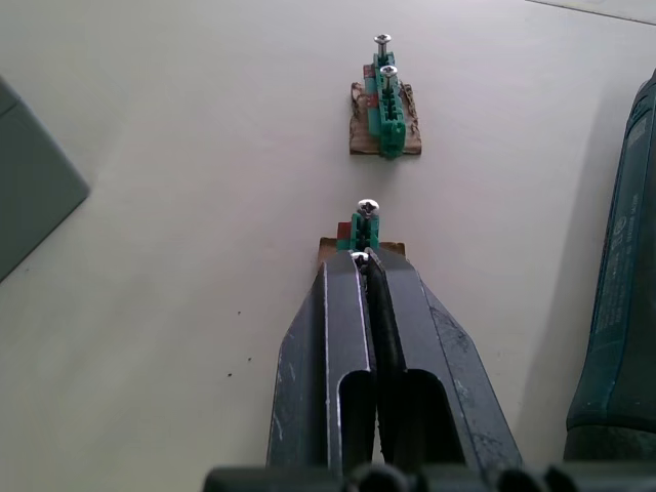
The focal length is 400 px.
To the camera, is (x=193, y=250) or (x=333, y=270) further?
(x=193, y=250)

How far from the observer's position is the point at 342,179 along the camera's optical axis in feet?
0.468

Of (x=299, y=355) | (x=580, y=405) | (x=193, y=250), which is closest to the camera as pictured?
(x=299, y=355)

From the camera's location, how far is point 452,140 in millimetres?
148

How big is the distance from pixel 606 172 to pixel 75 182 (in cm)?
18.6

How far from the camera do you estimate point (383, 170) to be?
144 mm

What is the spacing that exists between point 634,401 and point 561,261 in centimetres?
4.7

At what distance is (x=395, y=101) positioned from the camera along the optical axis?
144 millimetres

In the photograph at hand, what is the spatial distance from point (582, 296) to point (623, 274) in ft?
0.043

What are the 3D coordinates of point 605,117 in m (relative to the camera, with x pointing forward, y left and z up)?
(0.149, -0.104, 0.047)

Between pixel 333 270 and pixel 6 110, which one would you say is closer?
pixel 333 270

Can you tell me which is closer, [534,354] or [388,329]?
[388,329]

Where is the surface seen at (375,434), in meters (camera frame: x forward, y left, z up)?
(0.070, -0.008, -0.034)

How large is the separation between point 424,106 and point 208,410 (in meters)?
0.133

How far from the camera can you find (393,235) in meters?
0.129

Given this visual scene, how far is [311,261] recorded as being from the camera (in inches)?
4.91

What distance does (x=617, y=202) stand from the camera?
0.124m

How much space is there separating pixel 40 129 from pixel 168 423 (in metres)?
0.101

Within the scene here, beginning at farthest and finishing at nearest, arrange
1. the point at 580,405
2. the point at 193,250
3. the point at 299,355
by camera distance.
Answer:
the point at 193,250
the point at 580,405
the point at 299,355

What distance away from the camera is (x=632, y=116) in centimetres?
14.4

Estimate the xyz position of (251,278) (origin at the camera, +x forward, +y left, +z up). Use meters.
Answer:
(0.122, 0.023, -0.011)

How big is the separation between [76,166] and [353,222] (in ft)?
0.376

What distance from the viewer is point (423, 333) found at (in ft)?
0.216
